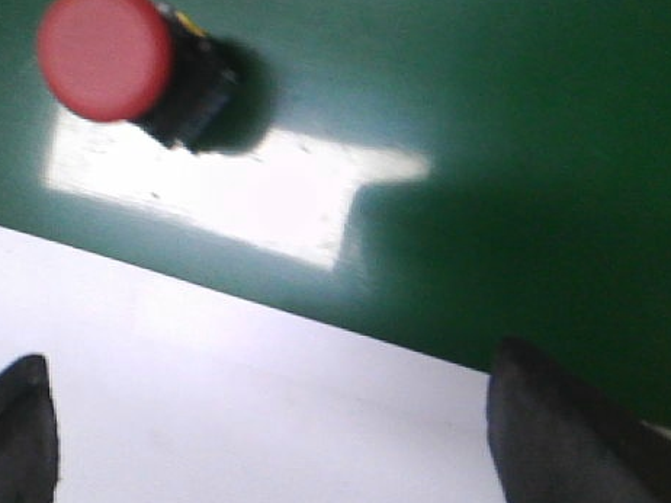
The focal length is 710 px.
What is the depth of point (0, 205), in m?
0.280
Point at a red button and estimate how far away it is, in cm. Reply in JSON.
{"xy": [103, 35], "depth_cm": 16.9}
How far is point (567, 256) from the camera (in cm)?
24.1
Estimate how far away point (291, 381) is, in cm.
33.3
